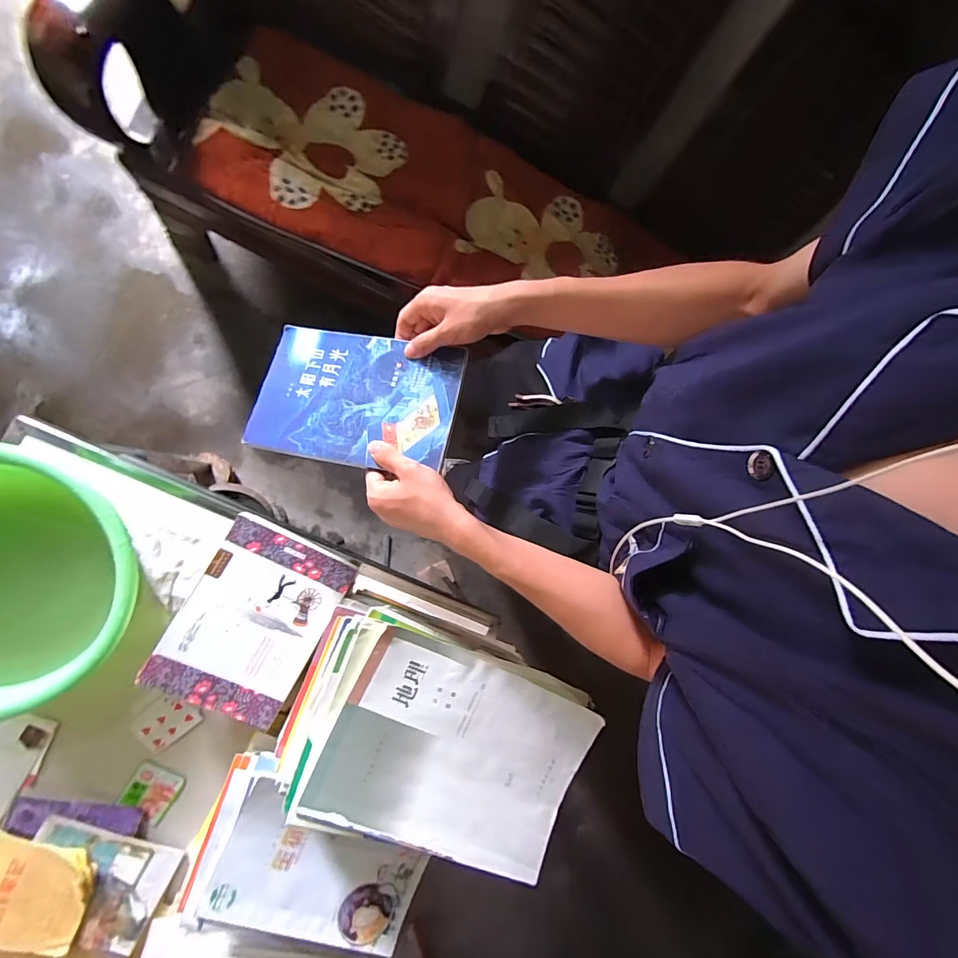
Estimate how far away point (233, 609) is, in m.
0.541
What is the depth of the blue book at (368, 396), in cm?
46.3
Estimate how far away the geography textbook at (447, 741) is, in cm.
47.7
